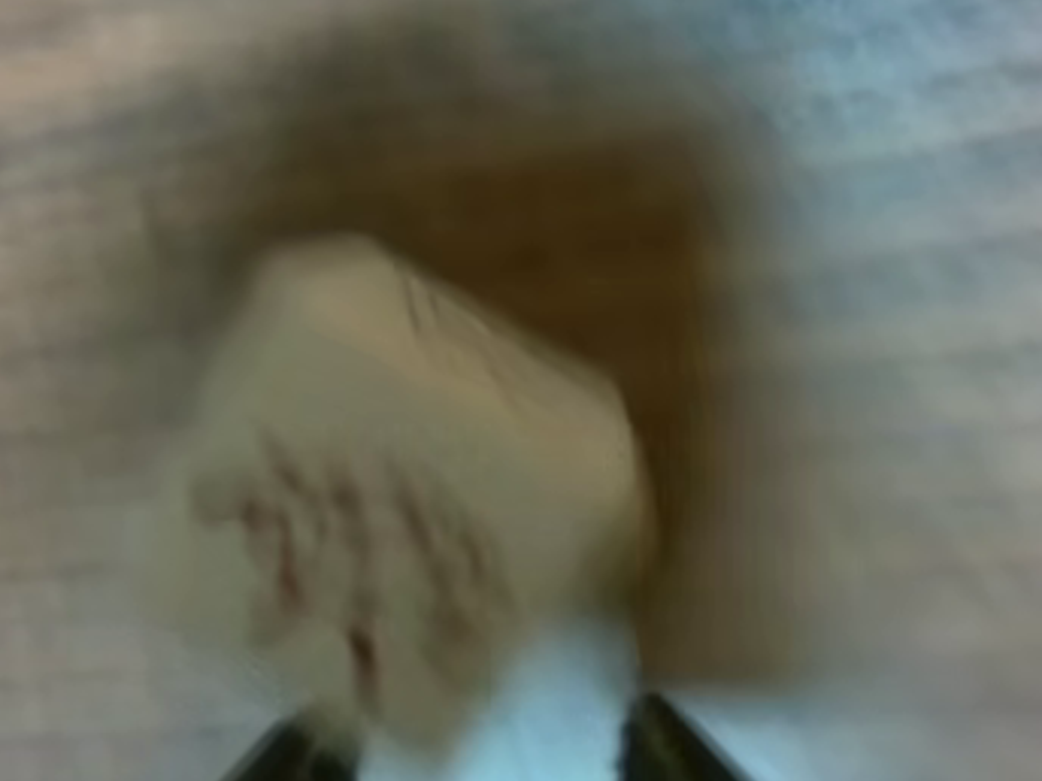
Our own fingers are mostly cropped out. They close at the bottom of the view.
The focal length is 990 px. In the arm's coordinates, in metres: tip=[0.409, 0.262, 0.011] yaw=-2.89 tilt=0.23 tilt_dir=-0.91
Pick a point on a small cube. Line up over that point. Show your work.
Small cube: at (401, 507)
Spot straight below the gripper: (490, 686)
Gap right in the image ≈ -0.004 m
Gap up in the image ≈ 0.031 m
Image right, in the arm's axes = (cos(yaw), sin(yaw)) = (cos(-2.89), sin(-2.89)) = (-0.969, -0.249)
Image up, in the arm's axes = (-sin(yaw), cos(yaw)) = (0.249, -0.969)
Move = gap right × image right + gap up × image up = -0.004 × (-0.969, -0.249) + 0.031 × (0.249, -0.969) = (0.012, -0.029) m
Target = tip + move = (0.409, 0.262) + (0.012, -0.029) = (0.421, 0.233) m
Length of the move = √(0.012² + (-0.029)²) = 0.031 m
Lined up before moving (within 0.02 m)? 0.031 ≥ 0.02, so no
